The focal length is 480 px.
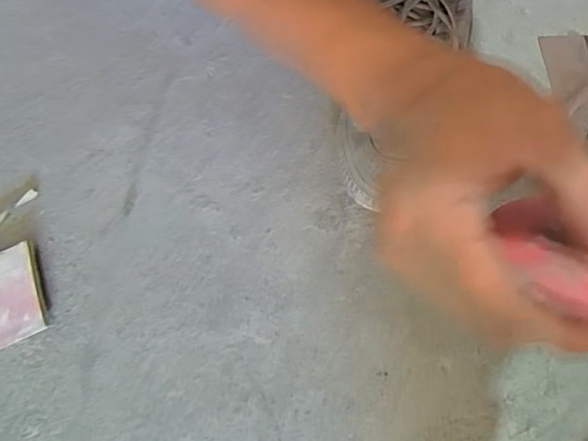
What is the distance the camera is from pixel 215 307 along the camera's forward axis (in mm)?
403

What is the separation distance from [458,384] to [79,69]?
0.447 meters

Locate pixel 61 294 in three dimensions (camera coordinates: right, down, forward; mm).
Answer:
(-179, 56, 420)

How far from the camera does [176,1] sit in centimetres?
49.9

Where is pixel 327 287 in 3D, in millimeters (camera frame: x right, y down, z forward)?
(30, 53, 396)

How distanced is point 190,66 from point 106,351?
263mm

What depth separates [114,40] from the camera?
0.499 meters

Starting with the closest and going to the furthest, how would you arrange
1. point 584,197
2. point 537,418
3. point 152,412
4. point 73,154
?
point 584,197 → point 537,418 → point 152,412 → point 73,154

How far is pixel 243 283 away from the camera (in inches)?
15.99

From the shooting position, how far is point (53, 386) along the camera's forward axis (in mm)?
401

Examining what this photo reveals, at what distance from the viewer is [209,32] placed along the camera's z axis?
485 mm

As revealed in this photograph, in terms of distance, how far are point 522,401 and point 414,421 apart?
0.083m

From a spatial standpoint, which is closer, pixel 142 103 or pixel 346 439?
pixel 346 439

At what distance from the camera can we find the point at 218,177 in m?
0.437

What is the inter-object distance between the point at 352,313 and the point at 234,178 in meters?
0.156

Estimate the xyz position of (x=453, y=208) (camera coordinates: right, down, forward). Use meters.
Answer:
(0.053, -0.004, 0.153)

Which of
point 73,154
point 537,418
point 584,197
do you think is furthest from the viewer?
point 73,154

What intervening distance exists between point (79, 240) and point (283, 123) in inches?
7.80

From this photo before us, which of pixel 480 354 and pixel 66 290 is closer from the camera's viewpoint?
pixel 480 354

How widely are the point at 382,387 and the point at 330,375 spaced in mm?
40

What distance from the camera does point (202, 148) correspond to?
0.445 meters

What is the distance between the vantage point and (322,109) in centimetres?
44.3

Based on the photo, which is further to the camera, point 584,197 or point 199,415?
point 199,415
